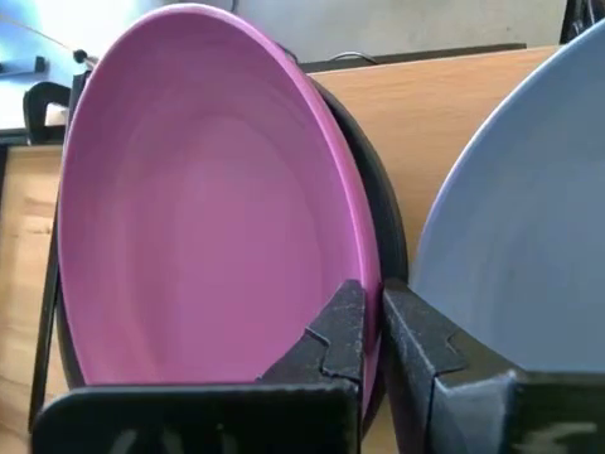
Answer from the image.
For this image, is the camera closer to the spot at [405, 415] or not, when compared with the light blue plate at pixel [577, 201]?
Yes.
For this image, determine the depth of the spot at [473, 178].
11.8 cm.
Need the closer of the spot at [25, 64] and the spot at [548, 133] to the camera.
The spot at [548, 133].
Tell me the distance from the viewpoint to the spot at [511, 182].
12.1 cm.
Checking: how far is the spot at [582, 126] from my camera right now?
11.4 cm.
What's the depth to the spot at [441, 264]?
12.3 cm.
